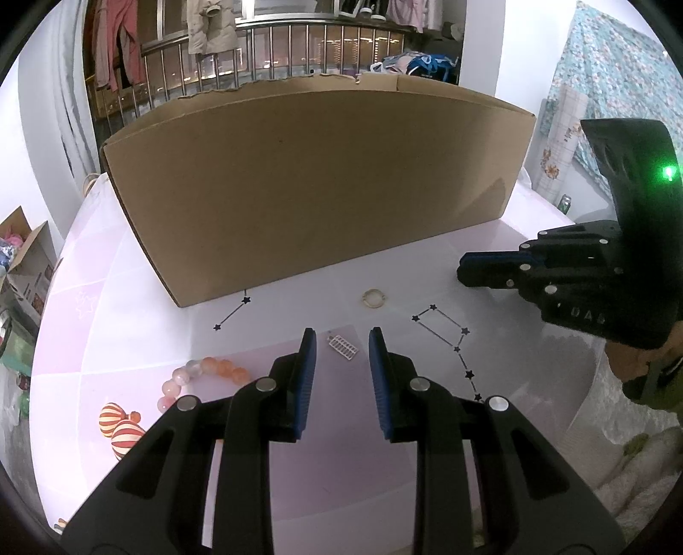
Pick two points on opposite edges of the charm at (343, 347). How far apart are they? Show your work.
Physical size ~ 1.8 cm
Edge pixels: (328, 335), (354, 355)
Size in the image = sqrt((354 - 328)**2 + (355 - 335)**2) = 33 px
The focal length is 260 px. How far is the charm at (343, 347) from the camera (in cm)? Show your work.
Depth = focal length * physical size / size in the image = 260 * 1.8 / 33 = 14.2 cm
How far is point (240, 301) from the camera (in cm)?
15.4
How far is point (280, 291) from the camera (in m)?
0.161
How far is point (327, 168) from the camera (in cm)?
12.0
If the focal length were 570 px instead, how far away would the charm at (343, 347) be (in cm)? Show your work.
Depth = focal length * physical size / size in the image = 570 * 1.8 / 33 = 31.1 cm
